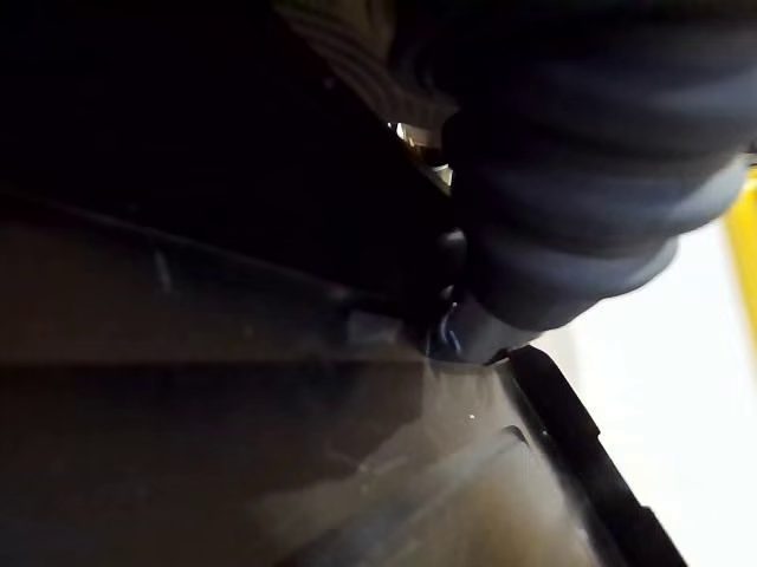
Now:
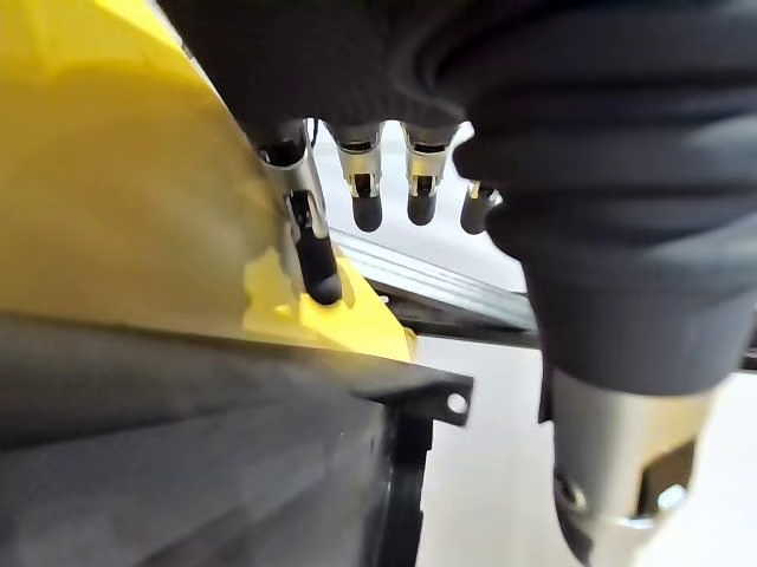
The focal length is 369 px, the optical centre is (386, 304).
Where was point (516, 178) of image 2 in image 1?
on the gripper
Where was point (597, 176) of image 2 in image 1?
on the gripper
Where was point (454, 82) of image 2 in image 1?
on the gripper
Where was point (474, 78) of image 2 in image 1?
on the gripper
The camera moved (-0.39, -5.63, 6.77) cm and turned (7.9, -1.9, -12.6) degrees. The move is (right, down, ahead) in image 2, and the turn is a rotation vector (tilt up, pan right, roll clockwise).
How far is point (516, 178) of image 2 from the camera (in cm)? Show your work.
Same point in image 1: it moves with the camera, so can't triangulate
Depth ~ 5.8 cm
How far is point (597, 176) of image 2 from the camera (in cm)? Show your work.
Same point in image 1: it moves with the camera, so can't triangulate
Depth ~ 5.0 cm
